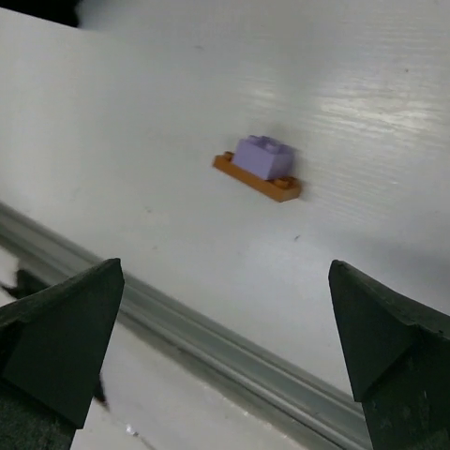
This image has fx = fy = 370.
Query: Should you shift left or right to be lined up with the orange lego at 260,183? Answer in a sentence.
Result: To line up with the orange lego at 260,183, the gripper must shift right.
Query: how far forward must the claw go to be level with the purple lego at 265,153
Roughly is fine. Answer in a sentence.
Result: In the gripper's forward direction, the gap from the tips to the purple lego at 265,153 measures 12 centimetres.
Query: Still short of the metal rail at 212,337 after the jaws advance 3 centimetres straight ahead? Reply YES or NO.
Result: YES
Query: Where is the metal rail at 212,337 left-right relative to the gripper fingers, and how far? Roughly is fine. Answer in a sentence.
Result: Centering the tool tip on the metal rail at 212,337 calls for a sideways translation of 2 centimetres left.
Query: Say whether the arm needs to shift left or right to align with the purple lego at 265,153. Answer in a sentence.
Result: The lateral correction needed for the purple lego at 265,153 is to the right.
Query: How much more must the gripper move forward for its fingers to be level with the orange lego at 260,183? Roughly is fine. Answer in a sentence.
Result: For the fingertips to be even with the orange lego at 260,183, the arm must advance 11 centimetres.
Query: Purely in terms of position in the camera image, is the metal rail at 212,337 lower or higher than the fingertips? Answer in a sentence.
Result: In the camera image, the metal rail at 212,337 appears lower than the fingertips.
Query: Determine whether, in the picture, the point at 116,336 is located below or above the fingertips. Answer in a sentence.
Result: The point at 116,336 appears below the fingertips in the picture.
